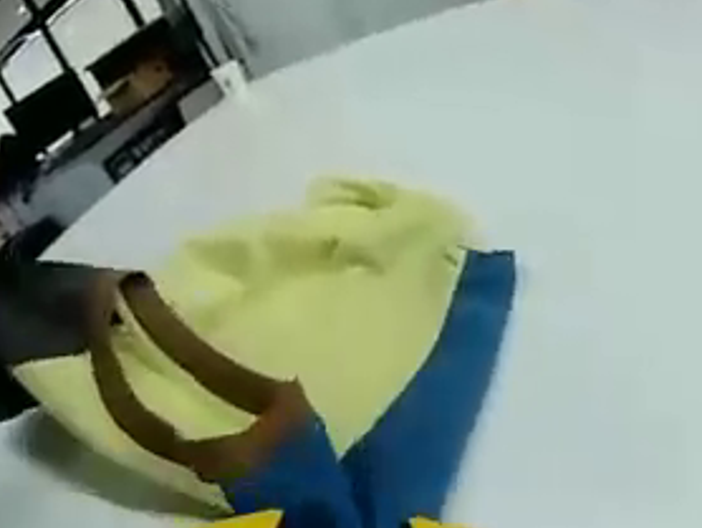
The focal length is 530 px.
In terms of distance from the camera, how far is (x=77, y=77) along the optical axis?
2.98m

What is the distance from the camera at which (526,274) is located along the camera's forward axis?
28.2cm

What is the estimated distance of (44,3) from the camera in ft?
12.36

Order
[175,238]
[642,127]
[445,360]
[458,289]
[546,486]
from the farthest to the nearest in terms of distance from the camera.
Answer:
[175,238], [642,127], [458,289], [445,360], [546,486]

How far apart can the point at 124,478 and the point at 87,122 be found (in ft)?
10.93

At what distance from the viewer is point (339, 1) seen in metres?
2.65

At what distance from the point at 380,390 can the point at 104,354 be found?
148mm

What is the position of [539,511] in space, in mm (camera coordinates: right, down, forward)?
(68, 88, 170)

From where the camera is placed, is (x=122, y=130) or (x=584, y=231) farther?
(x=122, y=130)

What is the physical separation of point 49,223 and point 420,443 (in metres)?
2.92

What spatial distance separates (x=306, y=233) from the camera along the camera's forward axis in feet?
1.23

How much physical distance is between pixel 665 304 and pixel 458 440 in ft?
0.38

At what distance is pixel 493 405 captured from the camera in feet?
0.72

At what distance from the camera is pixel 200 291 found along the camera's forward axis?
0.39m

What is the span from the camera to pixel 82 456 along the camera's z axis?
1.009 ft

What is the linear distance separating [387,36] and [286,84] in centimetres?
24.0

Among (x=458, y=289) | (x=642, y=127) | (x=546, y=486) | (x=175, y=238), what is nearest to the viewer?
(x=546, y=486)

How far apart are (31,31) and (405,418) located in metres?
5.28

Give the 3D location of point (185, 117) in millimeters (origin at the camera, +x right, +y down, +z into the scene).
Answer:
(-884, -796, 2723)

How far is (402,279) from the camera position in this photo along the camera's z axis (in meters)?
0.31

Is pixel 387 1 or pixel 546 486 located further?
pixel 387 1

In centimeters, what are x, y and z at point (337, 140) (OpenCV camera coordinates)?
(-1.5, -14.4, 61.4)

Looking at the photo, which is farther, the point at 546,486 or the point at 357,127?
the point at 357,127
